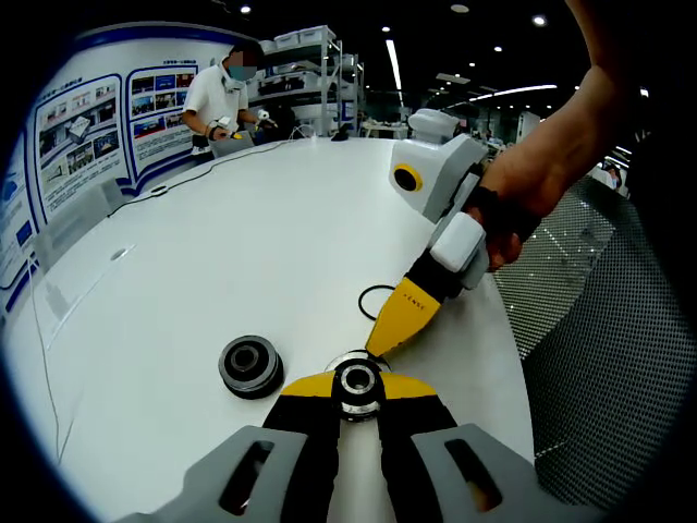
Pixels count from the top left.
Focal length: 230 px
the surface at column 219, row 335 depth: 16.1 centimeters
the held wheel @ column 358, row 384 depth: 12.6 centimeters
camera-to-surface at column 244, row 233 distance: 29.7 centimeters
